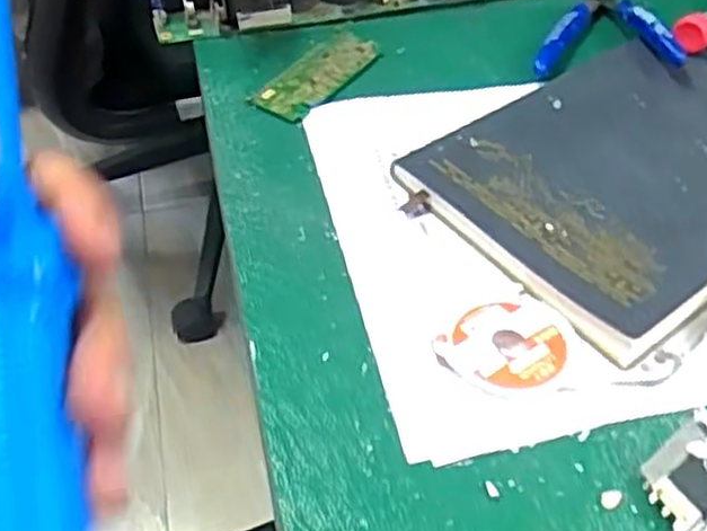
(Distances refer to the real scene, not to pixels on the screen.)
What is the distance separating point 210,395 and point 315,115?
3.087ft

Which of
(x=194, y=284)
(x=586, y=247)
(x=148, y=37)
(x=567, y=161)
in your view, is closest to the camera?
(x=586, y=247)

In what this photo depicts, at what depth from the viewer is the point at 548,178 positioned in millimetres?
395

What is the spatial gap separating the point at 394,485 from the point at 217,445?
1.05 meters

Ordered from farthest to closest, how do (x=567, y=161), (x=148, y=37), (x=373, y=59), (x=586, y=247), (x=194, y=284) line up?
1. (x=194, y=284)
2. (x=148, y=37)
3. (x=373, y=59)
4. (x=567, y=161)
5. (x=586, y=247)

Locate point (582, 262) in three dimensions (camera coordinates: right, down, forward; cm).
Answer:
(9.7, -0.2, 36.0)

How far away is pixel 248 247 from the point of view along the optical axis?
0.38m

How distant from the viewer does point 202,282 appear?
129.1 centimetres

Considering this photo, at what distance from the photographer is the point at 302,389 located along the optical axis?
0.33m

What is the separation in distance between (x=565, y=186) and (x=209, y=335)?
0.95 metres

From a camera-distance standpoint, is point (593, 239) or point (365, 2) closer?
point (593, 239)

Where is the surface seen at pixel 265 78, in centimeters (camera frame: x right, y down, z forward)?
(-5.0, -10.6, 46.7)

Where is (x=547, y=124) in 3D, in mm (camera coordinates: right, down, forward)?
(99, -72, 426)

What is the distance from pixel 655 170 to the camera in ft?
1.32

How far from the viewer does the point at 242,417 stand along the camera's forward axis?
131.5cm

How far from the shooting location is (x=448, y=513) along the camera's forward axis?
0.30 metres

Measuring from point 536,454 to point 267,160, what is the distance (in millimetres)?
196

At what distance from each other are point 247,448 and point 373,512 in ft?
3.43

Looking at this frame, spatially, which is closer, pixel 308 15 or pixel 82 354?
pixel 82 354

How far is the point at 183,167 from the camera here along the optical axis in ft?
4.92

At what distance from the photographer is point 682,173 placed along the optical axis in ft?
1.32

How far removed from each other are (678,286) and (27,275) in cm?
26.1

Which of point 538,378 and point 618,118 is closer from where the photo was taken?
point 538,378
